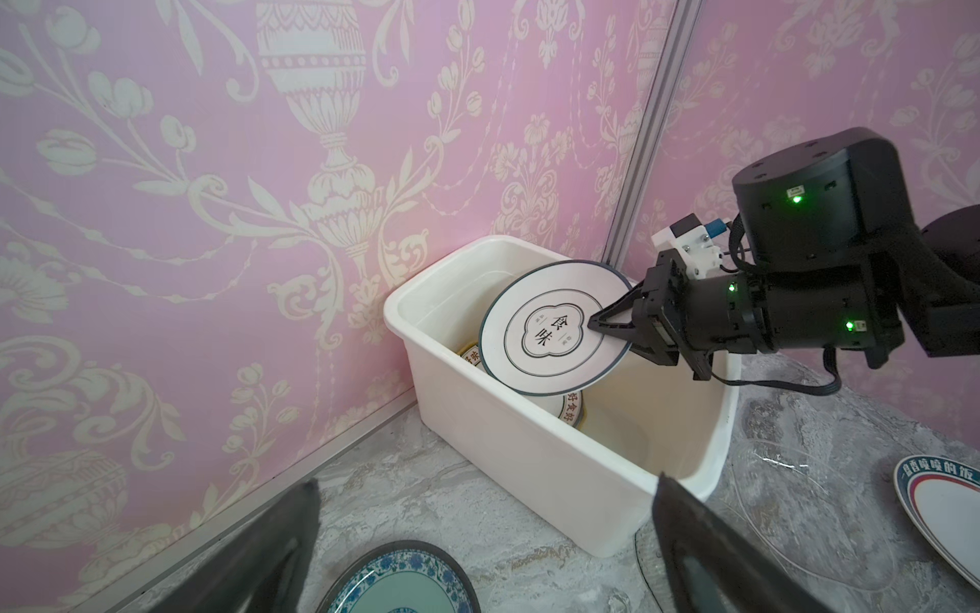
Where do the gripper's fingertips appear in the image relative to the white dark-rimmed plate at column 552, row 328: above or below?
below
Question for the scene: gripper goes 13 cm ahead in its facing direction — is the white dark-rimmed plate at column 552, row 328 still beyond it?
yes
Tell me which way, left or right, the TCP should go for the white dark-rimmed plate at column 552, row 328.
right
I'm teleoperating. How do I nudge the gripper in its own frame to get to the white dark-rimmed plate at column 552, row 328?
7.9 cm to the right, 11.3 cm down, 27.4 cm forward
